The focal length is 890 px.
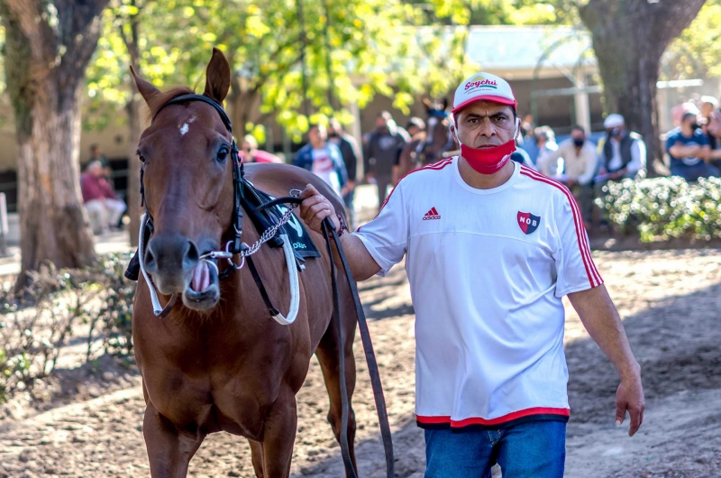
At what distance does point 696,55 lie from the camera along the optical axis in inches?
1352

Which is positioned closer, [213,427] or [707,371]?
[213,427]

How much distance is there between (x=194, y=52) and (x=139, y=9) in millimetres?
4472

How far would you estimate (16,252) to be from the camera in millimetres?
19359

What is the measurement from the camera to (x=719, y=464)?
434cm

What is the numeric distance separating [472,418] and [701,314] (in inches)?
228

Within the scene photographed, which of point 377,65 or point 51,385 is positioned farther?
point 377,65

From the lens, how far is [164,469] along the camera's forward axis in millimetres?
3441

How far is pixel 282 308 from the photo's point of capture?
3.69 m

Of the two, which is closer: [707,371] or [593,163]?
[707,371]

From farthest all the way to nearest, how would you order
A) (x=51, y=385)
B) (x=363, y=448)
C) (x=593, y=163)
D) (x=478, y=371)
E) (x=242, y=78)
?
(x=242, y=78)
(x=593, y=163)
(x=51, y=385)
(x=363, y=448)
(x=478, y=371)

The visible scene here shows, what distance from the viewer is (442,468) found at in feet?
10.2

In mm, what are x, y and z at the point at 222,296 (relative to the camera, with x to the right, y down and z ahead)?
(-517, 214, 3334)

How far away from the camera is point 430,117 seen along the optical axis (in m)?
12.2

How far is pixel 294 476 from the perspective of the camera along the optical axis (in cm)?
523

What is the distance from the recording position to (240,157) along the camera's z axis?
11.3 feet

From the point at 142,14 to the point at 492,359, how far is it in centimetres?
1346

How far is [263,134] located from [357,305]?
48.3 ft

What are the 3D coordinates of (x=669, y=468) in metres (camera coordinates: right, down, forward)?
(1.54, 1.15, 4.46)

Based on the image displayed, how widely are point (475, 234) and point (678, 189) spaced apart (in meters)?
10.3

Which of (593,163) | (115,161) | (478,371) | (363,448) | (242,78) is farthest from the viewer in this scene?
(115,161)

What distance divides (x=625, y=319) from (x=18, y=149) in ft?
25.1

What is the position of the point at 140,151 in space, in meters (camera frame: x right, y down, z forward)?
(-0.74, -0.29, 2.99)
